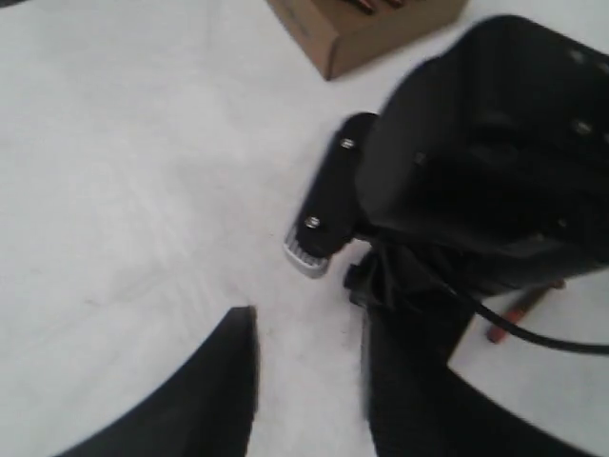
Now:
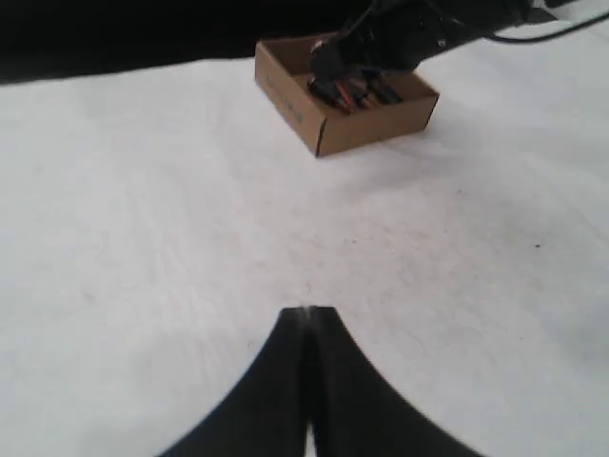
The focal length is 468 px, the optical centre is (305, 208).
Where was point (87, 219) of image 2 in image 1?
[26, 204]
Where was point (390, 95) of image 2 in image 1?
out of view
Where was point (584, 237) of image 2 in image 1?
hidden
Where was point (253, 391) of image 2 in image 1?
on the gripper
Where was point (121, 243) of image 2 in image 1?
[74, 228]
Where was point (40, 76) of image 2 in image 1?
out of view
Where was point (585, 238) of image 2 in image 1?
hidden
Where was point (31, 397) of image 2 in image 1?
[26, 429]
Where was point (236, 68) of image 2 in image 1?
out of view
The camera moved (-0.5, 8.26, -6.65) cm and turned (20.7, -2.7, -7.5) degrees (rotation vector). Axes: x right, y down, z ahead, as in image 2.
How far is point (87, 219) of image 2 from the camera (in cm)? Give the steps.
Match in image 1: (26, 204)
Lens distortion: small
With the camera's turn undone = (26, 204) rotated by (-20.7, 2.7, 7.5) degrees = (34, 340)
Disparity in y = 340 - 219 = 121 px
Pixels from centre = 340 - 208 = 132 px
Depth = (focal length * move down - pixels from centre * move ahead) / disparity = (468 * 8.26 - 132 * (-6.65)) / 121 = (3865.68 - (-877.8)) / 121 = 4743.48 / 121 = 39.2 cm
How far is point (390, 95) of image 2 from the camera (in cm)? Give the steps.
Match in image 1: out of view, so can't triangulate
Estimated depth ~ 55.8 cm
